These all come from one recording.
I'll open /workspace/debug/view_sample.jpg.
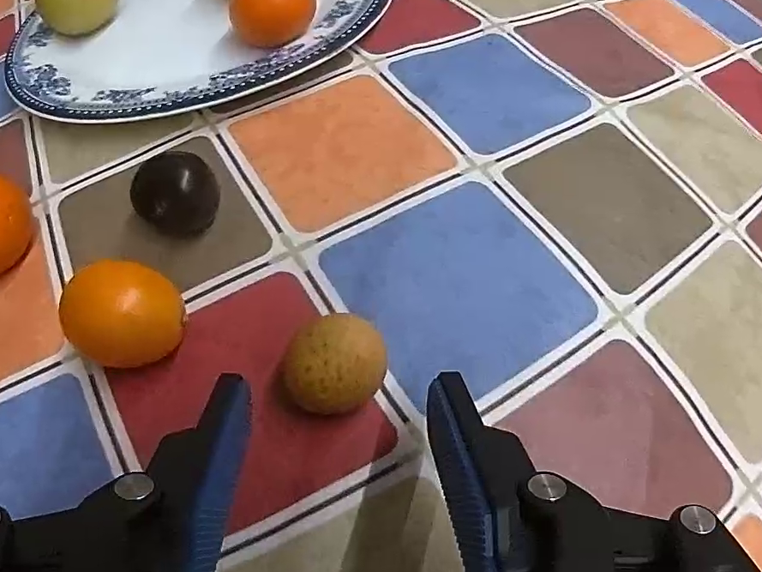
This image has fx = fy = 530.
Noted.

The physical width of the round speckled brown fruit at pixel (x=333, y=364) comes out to 2.8 centimeters.
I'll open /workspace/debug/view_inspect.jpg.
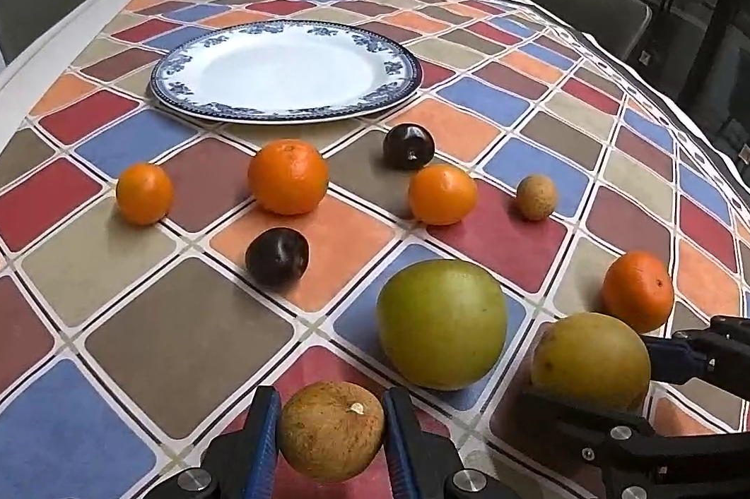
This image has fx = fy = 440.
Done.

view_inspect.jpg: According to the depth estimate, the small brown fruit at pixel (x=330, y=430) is 9.9 centimeters from the camera.
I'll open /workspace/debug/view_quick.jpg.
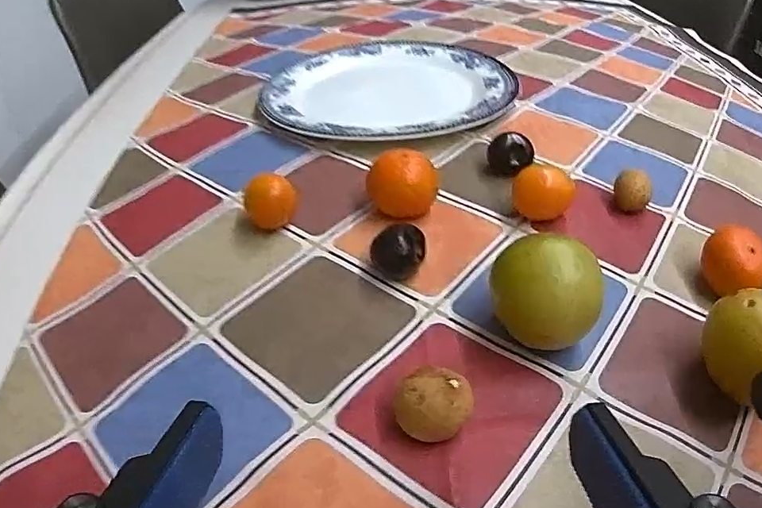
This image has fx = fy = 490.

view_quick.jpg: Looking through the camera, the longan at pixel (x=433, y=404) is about 16.3 centimeters away.
